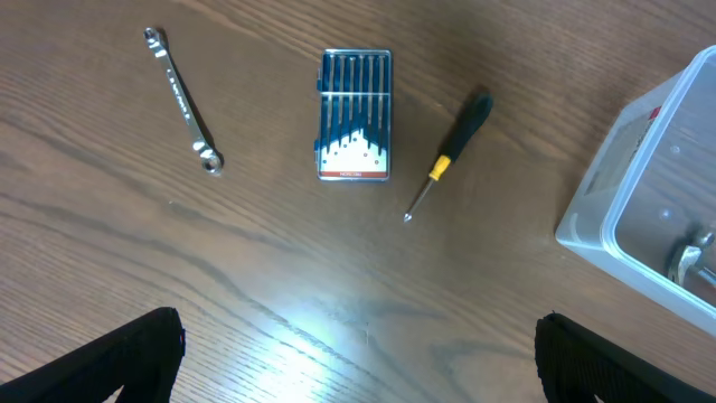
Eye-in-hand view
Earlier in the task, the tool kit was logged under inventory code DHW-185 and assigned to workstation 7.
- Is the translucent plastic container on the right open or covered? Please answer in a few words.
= Open at the top
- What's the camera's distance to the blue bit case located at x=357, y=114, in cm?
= 36.4
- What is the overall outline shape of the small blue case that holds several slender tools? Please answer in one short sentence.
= The small blue case has a rectangular outline.
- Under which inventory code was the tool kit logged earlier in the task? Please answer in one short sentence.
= The tool kit was logged under inventory code DHW-185.
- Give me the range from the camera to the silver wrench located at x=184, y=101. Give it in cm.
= 36.9
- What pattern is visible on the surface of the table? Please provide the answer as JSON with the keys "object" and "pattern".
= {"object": "table", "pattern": "wood grain"}
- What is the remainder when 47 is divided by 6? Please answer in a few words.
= The remainder is 5
